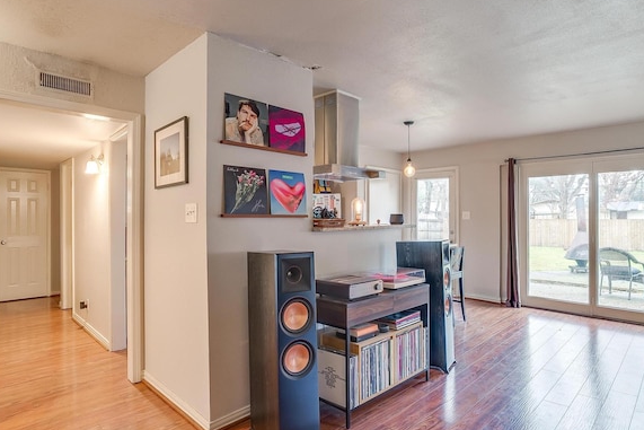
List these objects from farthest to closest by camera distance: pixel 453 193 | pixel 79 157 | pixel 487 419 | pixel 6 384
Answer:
1. pixel 453 193
2. pixel 79 157
3. pixel 6 384
4. pixel 487 419

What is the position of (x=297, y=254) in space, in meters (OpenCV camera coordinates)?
(-0.13, 0.22, 2.05)

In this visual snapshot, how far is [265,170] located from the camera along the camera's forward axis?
251 centimetres

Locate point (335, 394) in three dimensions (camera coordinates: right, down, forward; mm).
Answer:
(89, 1157, 2383)

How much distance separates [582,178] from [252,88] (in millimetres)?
4571

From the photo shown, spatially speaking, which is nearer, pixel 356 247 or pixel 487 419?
pixel 487 419

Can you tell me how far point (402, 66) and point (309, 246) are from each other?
1.52 metres

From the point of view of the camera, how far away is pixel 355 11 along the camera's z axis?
6.78 ft

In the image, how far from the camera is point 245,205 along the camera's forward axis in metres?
2.38

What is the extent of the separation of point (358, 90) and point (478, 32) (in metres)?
1.26

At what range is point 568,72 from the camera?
2.92m

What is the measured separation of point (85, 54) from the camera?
2600 mm

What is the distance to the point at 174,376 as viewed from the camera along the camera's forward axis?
2.59m

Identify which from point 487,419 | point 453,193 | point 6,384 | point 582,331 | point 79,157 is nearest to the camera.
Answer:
point 487,419

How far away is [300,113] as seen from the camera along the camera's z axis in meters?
2.73

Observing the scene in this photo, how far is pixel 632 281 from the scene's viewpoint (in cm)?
449

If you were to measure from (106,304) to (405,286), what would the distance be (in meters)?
3.07

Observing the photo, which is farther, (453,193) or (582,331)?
(453,193)

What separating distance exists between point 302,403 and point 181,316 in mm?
1030

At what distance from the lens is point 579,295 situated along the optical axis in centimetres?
488

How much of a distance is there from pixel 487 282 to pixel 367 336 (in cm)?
385

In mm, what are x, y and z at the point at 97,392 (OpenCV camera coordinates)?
(-1718, 1359, 2870)

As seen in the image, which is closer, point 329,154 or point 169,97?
point 169,97
